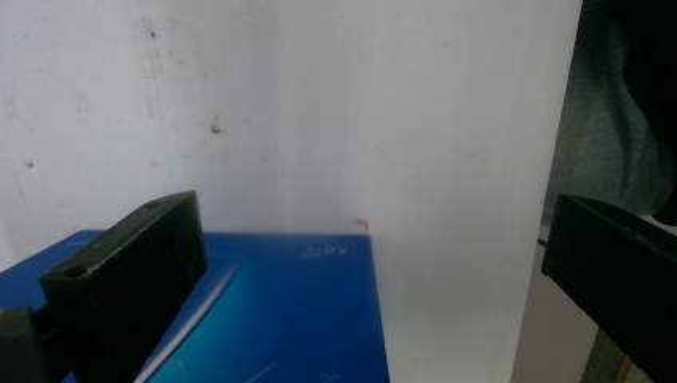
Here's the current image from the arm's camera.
What is the depth value of the box at (273, 319)? Round it.
19 centimetres.
what's the real distance the surface at (494, 163) to the box at (273, 319)
Round it.
20 centimetres.
The surface at (48, 114) is how far from the camera? Round it.
26 centimetres.
Which has the larger depth value, the surface at (633, 99) or the surface at (494, 163)?
The surface at (633, 99).
Tell me the distance from the camera to the surface at (607, 157). Round it.
35 centimetres.
Is it the case that the surface at (425, 217) lies farther from the camera than the surface at (264, 326)?
Yes.
Would you say the surface at (609, 126) sits under 20 centimetres away from the camera?
No.
